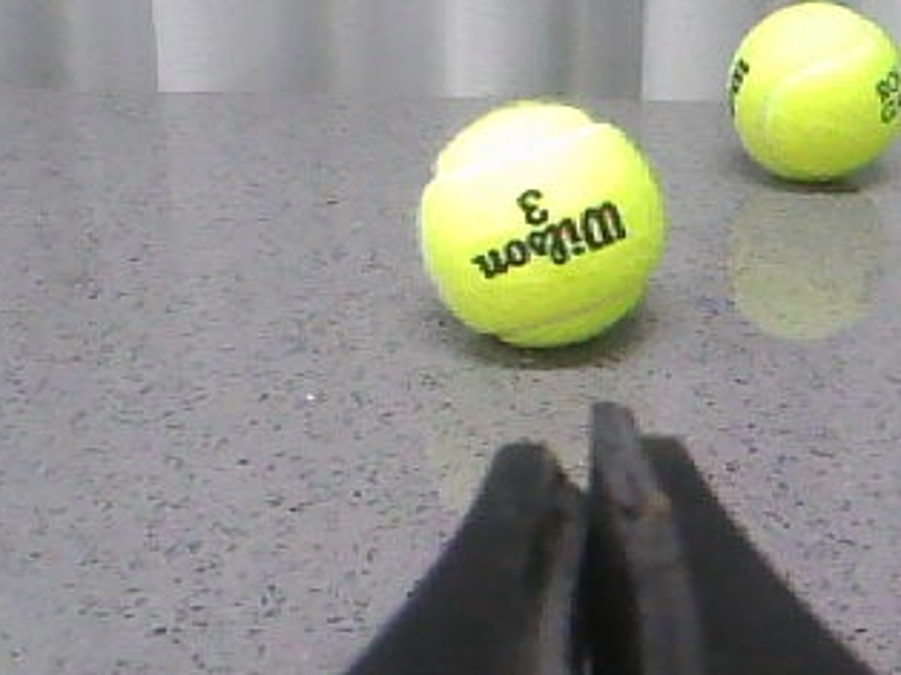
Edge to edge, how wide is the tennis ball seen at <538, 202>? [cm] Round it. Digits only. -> 6
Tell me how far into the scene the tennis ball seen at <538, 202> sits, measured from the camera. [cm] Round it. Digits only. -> 37
